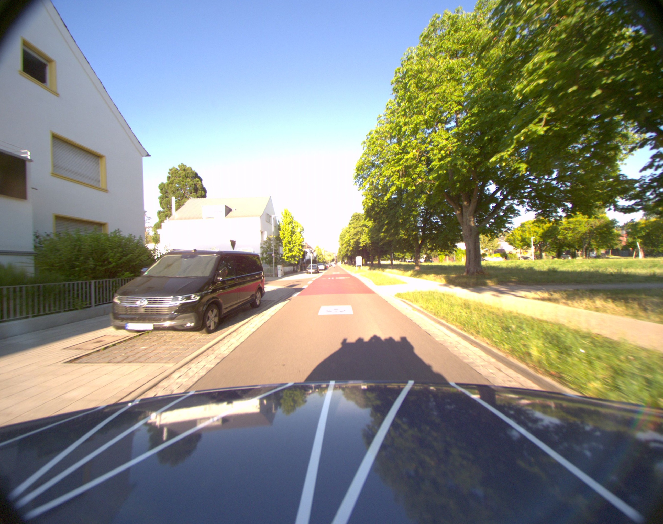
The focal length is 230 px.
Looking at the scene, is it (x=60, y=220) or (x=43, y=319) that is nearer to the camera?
(x=43, y=319)

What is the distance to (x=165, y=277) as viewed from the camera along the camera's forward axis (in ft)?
17.4

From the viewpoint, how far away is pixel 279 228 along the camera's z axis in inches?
1479

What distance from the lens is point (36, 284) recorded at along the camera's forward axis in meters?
5.67

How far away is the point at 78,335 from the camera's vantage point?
5.58 meters

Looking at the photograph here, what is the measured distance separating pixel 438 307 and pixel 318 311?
4.03 metres

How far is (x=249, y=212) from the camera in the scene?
103ft

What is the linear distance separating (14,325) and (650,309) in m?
15.2

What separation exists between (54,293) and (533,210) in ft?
76.7

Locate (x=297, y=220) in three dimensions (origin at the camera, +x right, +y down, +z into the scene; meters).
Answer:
(-5.97, -7.44, 39.56)

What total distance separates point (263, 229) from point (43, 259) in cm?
2508

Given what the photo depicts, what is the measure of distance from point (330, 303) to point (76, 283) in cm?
800

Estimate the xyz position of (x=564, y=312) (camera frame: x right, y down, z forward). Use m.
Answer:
(6.48, 1.32, 6.50)

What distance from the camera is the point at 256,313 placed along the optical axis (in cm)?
790

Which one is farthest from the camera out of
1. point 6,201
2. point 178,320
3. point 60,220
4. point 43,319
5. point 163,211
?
point 163,211

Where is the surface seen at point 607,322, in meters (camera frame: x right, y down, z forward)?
(6.47, 1.37, 5.49)

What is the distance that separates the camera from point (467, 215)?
14.1m

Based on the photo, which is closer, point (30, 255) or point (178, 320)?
point (178, 320)

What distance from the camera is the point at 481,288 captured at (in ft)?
38.4

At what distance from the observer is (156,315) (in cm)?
445

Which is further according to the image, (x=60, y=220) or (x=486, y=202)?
(x=486, y=202)

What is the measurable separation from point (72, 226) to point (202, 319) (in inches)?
344

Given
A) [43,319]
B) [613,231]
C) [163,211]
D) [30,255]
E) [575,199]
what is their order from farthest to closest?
[163,211] > [613,231] > [575,199] > [30,255] > [43,319]
